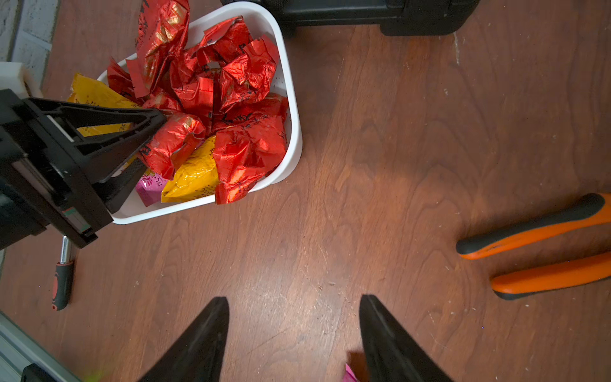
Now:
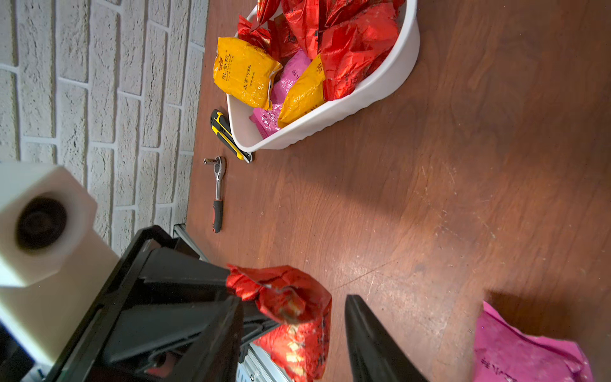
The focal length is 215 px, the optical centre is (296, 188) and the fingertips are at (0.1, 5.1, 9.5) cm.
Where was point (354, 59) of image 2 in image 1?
[246, 172]
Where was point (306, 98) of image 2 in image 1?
[197, 179]
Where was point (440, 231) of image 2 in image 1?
[317, 304]
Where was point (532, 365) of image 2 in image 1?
out of view
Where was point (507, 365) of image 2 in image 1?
out of view
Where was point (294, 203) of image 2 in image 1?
[181, 273]
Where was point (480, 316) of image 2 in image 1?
[343, 376]
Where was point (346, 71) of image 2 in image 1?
[239, 180]
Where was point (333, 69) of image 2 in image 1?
[225, 173]
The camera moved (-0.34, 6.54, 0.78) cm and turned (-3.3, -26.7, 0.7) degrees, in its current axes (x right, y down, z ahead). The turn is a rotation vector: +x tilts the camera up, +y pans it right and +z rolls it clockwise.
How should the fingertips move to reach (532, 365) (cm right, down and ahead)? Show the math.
In image 1: out of view, so can't triangulate
Depth by eye ≈ 12.7 cm
Right of the camera ≈ 14.0 cm
Down from the camera ≈ 9.8 cm
From the fingertips = (right, down, depth) - fingertips = (14.0, 9.8, 12.7) - (0.1, 5.1, 9.5) = (13.9, 4.7, 3.2) cm
Would the fingertips close on that exact spot? no
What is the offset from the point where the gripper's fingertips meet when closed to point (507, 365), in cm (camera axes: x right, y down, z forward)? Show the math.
In image 1: out of view, so can't triangulate
Depth by eye ≈ 13.6 cm
Right of the camera ≈ 13.4 cm
Down from the camera ≈ 10.5 cm
From the fingertips = (right, down, depth) - fingertips = (13.4, 10.5, 13.6) - (0.1, 5.1, 9.5) = (13.3, 5.4, 4.1) cm
Would the fingertips close on that exact spot? no
